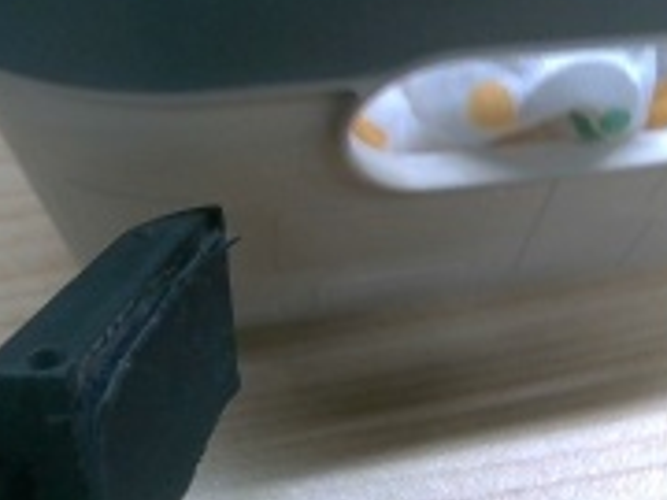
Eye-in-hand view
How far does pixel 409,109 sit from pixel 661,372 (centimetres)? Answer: Approximately 8.9 centimetres
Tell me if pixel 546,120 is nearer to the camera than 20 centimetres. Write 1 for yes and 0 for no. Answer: 1
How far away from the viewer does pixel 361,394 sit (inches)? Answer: Approximately 6.4 inches
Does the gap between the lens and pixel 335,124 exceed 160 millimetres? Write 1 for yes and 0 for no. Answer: 0
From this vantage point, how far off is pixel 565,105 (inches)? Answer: Approximately 4.3 inches
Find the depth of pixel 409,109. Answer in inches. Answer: Approximately 4.6 inches
